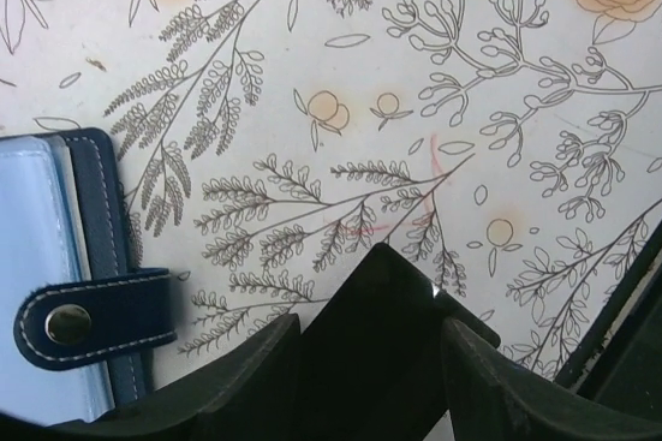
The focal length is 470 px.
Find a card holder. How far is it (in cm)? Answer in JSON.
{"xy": [89, 313], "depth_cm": 11.7}
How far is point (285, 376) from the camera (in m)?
0.125
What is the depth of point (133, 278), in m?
0.127
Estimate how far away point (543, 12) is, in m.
0.150
